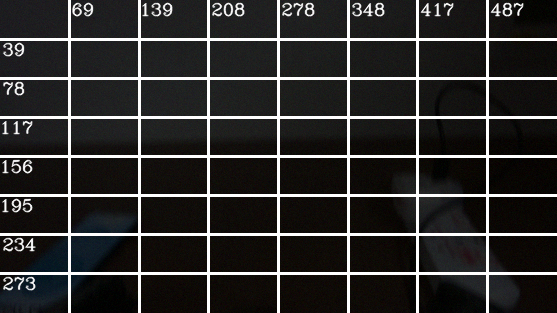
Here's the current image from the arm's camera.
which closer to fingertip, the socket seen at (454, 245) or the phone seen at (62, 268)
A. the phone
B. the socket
B
